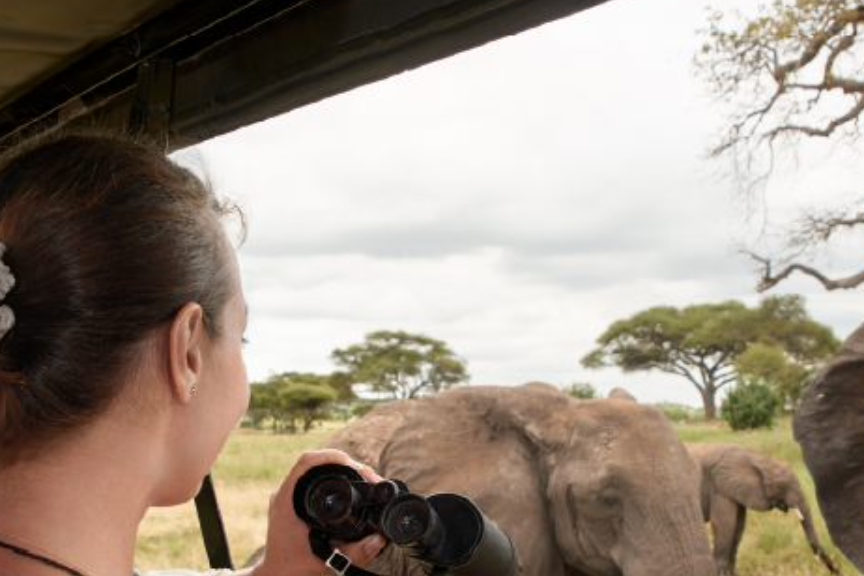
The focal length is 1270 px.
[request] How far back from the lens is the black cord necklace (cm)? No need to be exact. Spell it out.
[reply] eighty-three centimetres
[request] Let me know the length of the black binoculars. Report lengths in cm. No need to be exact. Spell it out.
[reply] eighteen centimetres
